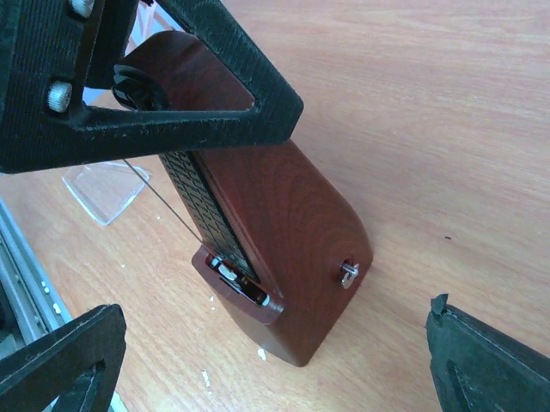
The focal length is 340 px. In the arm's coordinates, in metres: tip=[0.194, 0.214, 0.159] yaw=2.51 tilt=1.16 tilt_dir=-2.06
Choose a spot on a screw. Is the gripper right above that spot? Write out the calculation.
Screw: pixel (60, 93)
Going straight down, the gripper lands at: (351, 407)
Offset right in the picture ≈ -0.029 m
Offset up in the picture ≈ 0.031 m
Picture right, in the arm's axes = (cos(yaw), sin(yaw)) = (cos(2.51), sin(2.51)) = (-0.807, 0.590)
Picture up, in the arm's axes = (-sin(yaw), cos(yaw)) = (-0.590, -0.807)
Move = offset right × picture right + offset up × picture up = -0.029 × (-0.807, 0.590) + 0.031 × (-0.590, -0.807) = (0.005, -0.042) m
Target = tip + move = (0.194, 0.214) + (0.005, -0.042) = (0.199, 0.172) m
Length of the move = √(0.005² + (-0.042)²) = 0.042 m
Lined up (within 0.02 m)? 0.042 ≥ 0.02, so no
